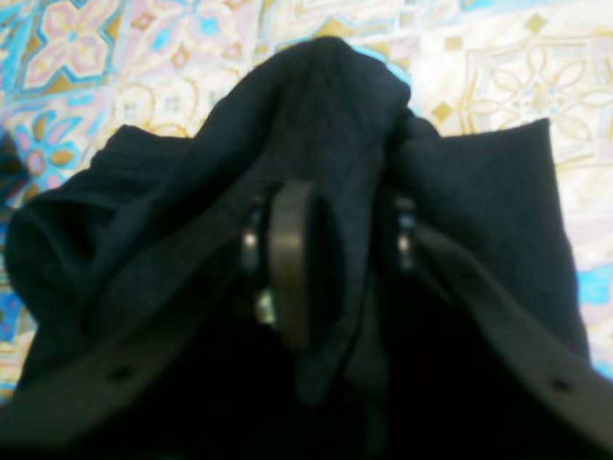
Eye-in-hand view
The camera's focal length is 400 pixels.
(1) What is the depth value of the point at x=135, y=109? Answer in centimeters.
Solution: 23.0 centimeters
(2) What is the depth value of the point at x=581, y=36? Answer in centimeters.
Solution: 15.1 centimeters
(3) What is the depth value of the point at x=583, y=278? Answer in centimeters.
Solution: 12.8 centimeters
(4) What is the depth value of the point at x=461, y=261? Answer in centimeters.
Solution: 8.3 centimeters
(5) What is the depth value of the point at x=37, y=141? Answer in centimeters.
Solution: 25.3 centimeters
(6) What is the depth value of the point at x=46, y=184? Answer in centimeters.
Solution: 24.2 centimeters
